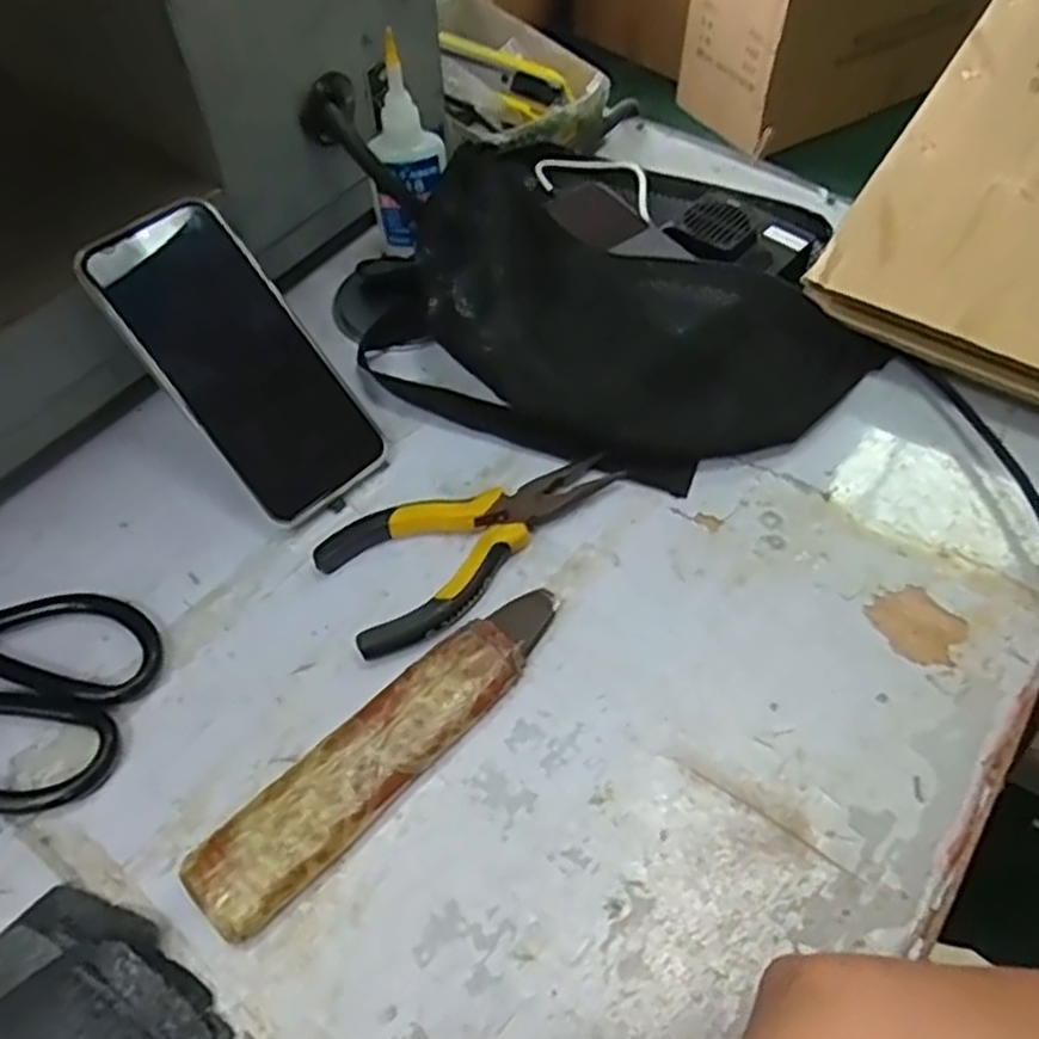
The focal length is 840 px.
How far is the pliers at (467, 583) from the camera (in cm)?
41.6
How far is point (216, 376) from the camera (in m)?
0.416
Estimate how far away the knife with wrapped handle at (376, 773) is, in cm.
35.9
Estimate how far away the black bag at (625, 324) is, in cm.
45.7
